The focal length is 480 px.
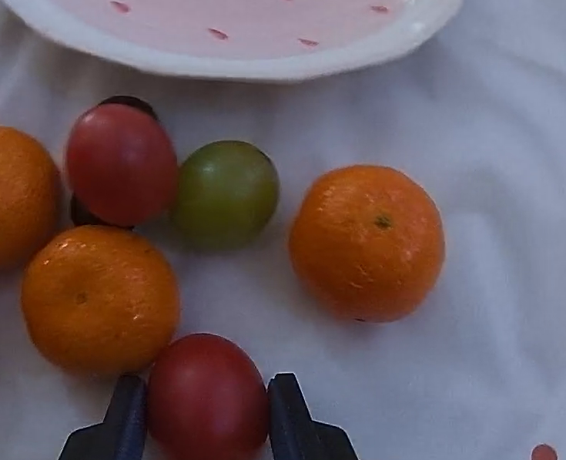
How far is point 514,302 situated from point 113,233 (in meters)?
0.126

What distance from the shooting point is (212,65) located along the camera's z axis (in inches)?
5.32

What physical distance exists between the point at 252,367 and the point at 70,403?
54 mm

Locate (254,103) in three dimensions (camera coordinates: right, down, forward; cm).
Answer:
(-0.9, -4.3, 15.7)

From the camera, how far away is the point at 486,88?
166mm

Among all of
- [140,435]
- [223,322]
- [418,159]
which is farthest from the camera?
[418,159]

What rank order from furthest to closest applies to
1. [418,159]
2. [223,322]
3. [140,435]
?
1. [418,159]
2. [223,322]
3. [140,435]

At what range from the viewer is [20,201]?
11.8 cm

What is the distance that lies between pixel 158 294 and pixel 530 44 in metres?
0.181

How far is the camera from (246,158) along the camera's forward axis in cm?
13.2

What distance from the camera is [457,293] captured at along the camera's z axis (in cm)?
14.2

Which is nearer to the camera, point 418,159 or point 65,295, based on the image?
point 65,295

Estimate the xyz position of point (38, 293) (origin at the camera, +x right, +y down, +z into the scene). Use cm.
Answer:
(-6.3, 1.6, 11.0)

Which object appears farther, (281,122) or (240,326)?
(281,122)

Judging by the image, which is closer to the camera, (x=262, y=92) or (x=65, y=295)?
(x=65, y=295)

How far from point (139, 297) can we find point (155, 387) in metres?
0.023

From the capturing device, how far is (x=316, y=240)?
0.121 metres

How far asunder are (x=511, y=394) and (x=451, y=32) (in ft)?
0.447

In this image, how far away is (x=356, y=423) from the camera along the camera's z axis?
12.7 cm

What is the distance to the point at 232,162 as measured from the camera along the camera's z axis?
0.426 ft

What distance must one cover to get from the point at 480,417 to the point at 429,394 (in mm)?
20

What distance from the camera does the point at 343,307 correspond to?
12.4cm

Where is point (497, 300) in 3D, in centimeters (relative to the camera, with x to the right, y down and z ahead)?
(7.1, 2.1, 14.3)
